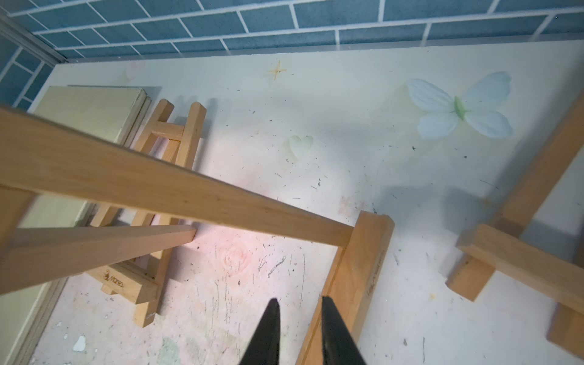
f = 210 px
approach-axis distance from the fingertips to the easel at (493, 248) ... 0.057 m.
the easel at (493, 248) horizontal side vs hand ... Right.
